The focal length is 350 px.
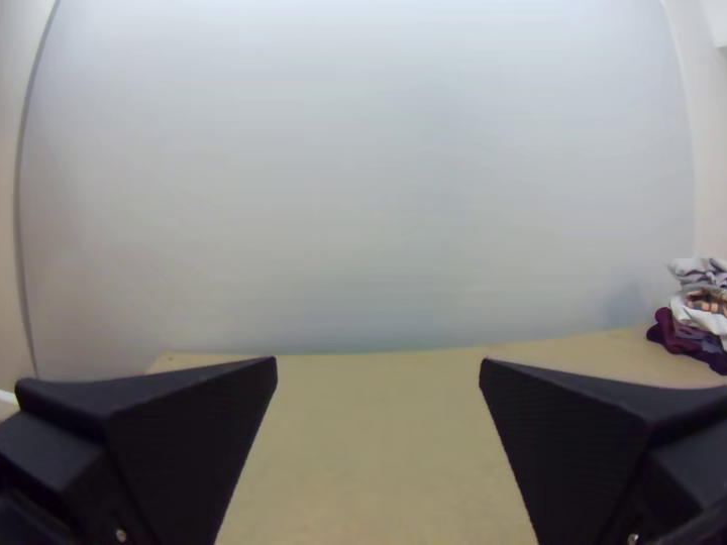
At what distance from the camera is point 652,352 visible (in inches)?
20.06

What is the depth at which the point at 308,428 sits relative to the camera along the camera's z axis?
36.0 centimetres

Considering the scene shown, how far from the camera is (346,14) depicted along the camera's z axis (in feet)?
1.68

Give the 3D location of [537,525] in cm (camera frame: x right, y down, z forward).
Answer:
(4.3, 6.4, 6.2)

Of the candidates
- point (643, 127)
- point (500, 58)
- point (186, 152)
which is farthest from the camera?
point (643, 127)

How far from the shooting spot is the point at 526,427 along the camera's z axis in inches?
2.94

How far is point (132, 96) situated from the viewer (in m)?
0.47

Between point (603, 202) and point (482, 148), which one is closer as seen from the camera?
point (482, 148)

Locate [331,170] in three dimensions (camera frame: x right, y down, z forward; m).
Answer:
(-0.053, -0.169, 0.558)

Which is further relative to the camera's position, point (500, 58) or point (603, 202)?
point (603, 202)

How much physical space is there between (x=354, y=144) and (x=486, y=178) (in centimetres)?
25.2

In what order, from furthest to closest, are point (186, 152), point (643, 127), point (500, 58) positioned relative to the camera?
point (643, 127), point (500, 58), point (186, 152)

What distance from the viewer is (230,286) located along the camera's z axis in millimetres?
555

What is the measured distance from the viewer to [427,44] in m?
0.55

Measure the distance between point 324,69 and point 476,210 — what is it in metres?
0.37

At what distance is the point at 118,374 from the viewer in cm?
53.3

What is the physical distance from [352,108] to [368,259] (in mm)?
263

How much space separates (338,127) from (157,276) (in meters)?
0.40

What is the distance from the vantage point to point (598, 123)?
0.64 m

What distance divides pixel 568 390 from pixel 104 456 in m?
0.09

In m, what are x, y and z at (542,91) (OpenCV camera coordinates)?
(0.378, -0.391, 0.601)

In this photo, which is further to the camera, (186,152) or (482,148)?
(482,148)

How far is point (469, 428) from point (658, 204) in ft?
2.93
